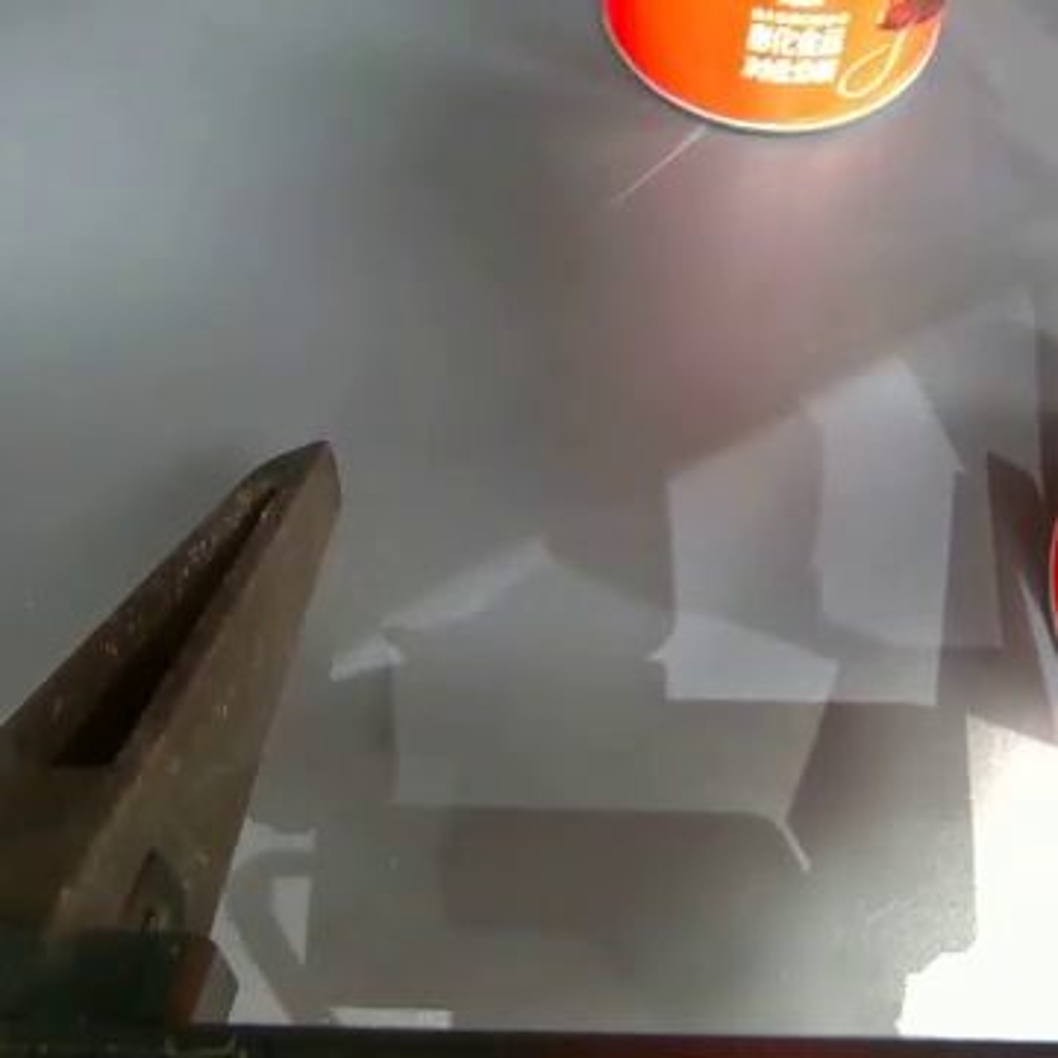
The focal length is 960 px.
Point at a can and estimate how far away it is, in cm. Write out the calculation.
Location: (762, 63)
Edge pixels: (630, 66), (924, 66)
Span in pixels = 924 - 630 = 294 px
True span ≈ 5.7 cm
Depth = focal length × true span / span in pixels = 960 × 5.7 / 294 = 18.6 cm
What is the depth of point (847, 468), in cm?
16.5
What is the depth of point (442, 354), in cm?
17.0
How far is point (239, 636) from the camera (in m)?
0.095
